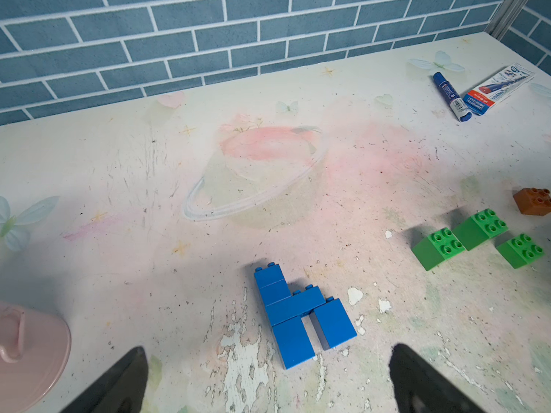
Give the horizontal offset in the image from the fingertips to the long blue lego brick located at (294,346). right: 2.6 centimeters
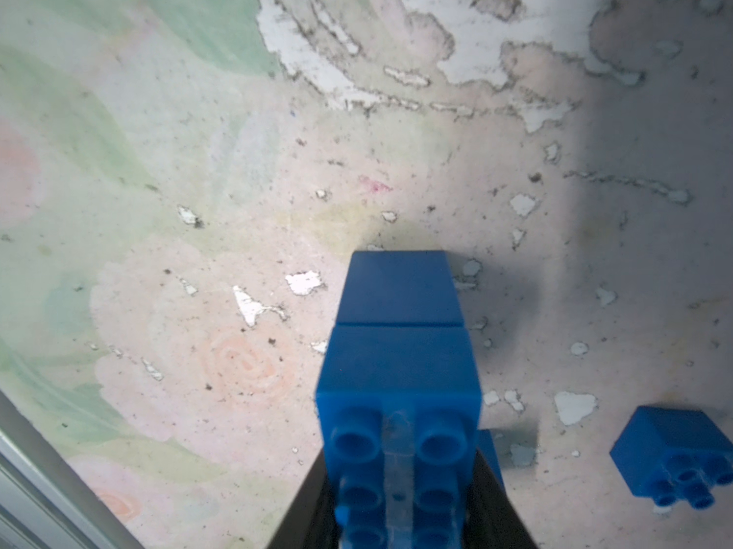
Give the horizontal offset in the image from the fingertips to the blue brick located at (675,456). right: 11.1 centimeters
